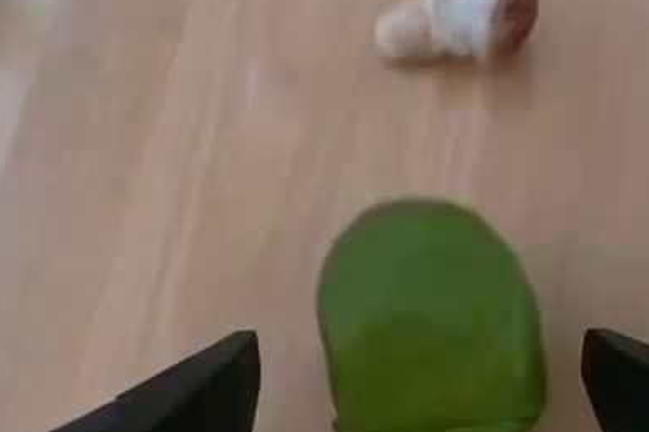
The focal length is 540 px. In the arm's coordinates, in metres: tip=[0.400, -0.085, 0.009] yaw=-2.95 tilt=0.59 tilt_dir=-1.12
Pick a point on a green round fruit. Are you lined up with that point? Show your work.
Green round fruit: at (434, 339)
Going straight down, the gripper lands at: (419, 363)
Gap right in the picture ≈ 0.004 m
Gap up in the picture ≈ 0.002 m
Picture right, in the arm's axes = (cos(yaw), sin(yaw)) = (cos(-2.95), sin(-2.95)) = (-0.982, -0.190)
Picture up, in the arm's axes = (-sin(yaw), cos(yaw)) = (0.190, -0.982)
Move = gap right × picture right + gap up × picture up = 0.004 × (-0.982, -0.190) + 0.002 × (0.190, -0.982) = (-0.004, -0.003) m
New position = tip + move = (0.400, -0.085) + (-0.004, -0.003) = (0.396, -0.088) m
Distance to move = √((-0.004)² + (-0.003)²) = 0.005 m
Lined up (within 0.02 m)? 0.005 < 0.02, so yes
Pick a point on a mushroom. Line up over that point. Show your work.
Mushroom: at (462, 10)
Going straight down, the gripper lands at: (419, 363)
Gap right in the picture ≈ 0.012 m
Gap up in the picture ≈ 0.076 m
Picture right, in the arm's axes = (cos(yaw), sin(yaw)) = (cos(-2.95), sin(-2.95)) = (-0.982, -0.190)
Picture up, in the arm's axes = (-sin(yaw), cos(yaw)) = (0.190, -0.982)
Move = gap right × picture right + gap up × picture up = 0.012 × (-0.982, -0.190) + 0.076 × (0.190, -0.982) = (0.003, -0.077) m
New position = tip + move = (0.400, -0.085) + (0.003, -0.077) = (0.403, -0.162) m
Distance to move = √(0.003² + (-0.077)²) = 0.077 m
Lined up before the move (within 0.02 m)? 0.077 ≥ 0.02, so no
